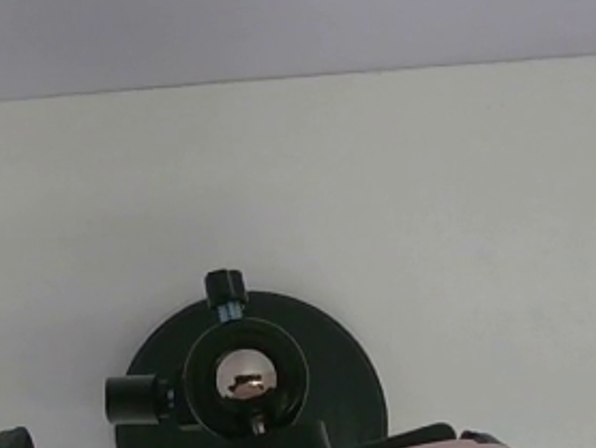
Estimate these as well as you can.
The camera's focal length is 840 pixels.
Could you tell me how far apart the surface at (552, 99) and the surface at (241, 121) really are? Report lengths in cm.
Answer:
14.2
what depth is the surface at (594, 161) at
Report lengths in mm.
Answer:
395
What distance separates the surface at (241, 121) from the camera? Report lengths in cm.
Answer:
39.4
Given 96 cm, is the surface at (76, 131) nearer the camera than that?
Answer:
yes
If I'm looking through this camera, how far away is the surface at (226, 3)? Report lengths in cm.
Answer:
33.6
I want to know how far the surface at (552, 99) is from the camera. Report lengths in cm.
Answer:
40.2
